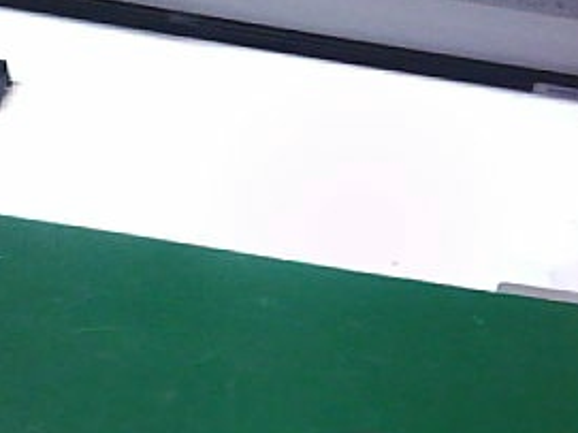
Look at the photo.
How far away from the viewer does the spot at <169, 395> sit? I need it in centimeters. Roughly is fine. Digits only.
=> 32
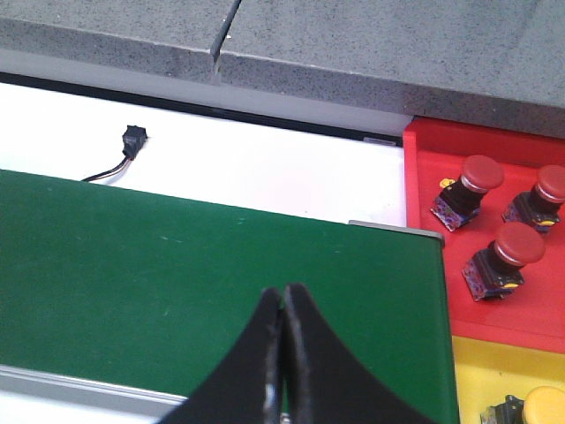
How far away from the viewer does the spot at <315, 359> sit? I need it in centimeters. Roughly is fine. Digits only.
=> 8
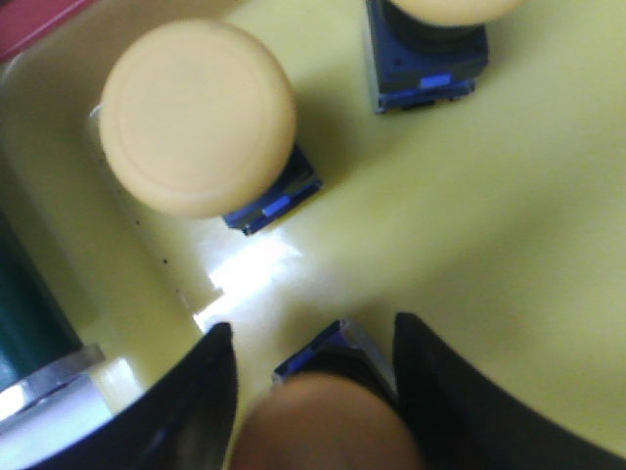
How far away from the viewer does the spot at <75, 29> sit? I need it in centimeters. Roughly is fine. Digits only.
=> 15
